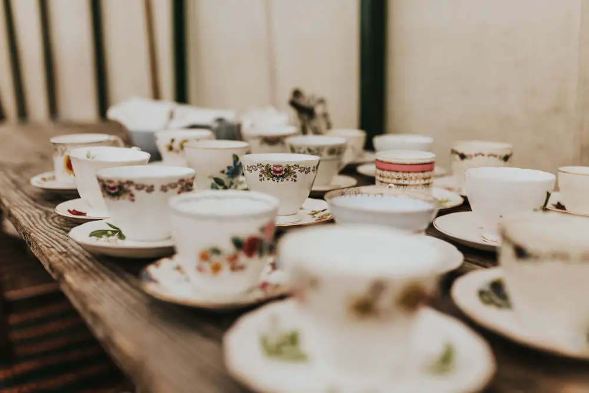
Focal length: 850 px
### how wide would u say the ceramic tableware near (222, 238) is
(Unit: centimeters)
Maybe 8cm.

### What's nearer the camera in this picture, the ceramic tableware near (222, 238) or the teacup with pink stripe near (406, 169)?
I'd say the ceramic tableware.

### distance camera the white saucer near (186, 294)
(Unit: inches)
Roughly 27in from the viewpoint.

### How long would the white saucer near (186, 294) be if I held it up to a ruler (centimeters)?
Roughly 12cm.

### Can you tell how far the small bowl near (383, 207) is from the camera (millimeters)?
Depth: 785mm.

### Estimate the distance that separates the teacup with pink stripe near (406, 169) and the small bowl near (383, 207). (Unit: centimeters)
Just about 16cm.

